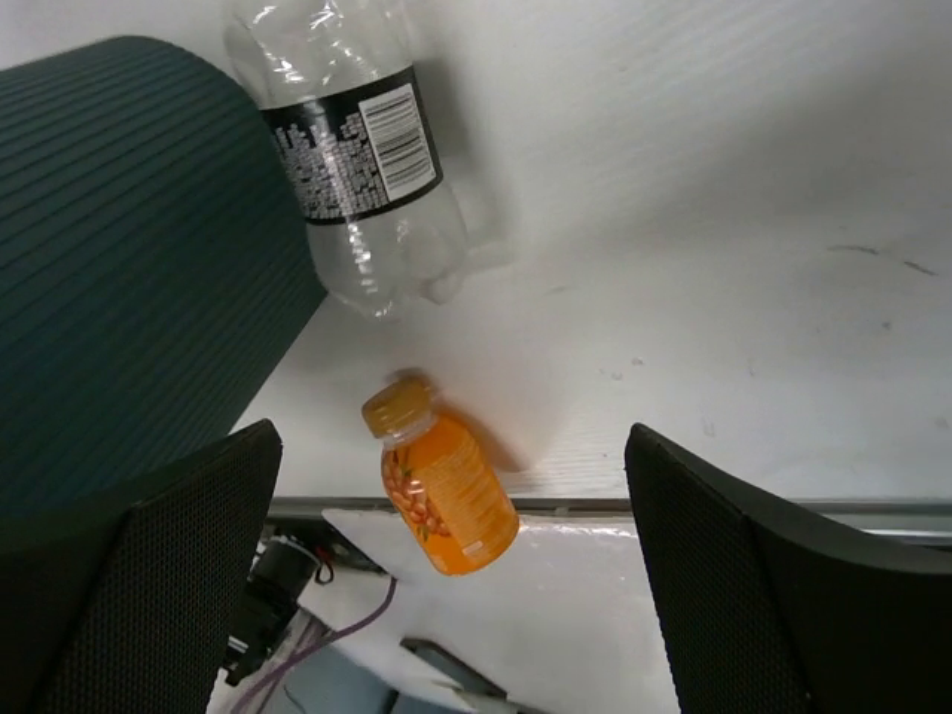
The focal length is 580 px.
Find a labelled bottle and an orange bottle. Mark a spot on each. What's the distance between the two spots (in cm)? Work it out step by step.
Labelled bottle: at (325, 67), depth: about 18.0 cm
Orange bottle: at (441, 484), depth: about 33.8 cm
Difference in the image plane: about 16.4 cm
Depth difference = 33.8 - 18.0 = 15.8 cm
Total distance = sqrt(difference in the image plane^2 + depth difference^2) = sqrt(16.4^2 + 15.8^2) = 22.8 cm
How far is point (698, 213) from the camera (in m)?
0.215
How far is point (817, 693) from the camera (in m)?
0.069
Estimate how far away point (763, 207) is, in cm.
20.4
